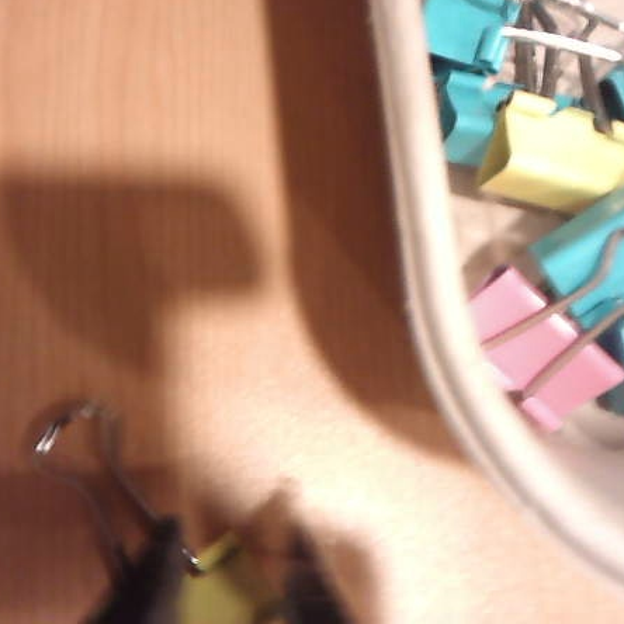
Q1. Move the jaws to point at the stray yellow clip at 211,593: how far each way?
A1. Move 0.3 cm to the left and 1.2 cm down to align with the stray yellow clip at 211,593.

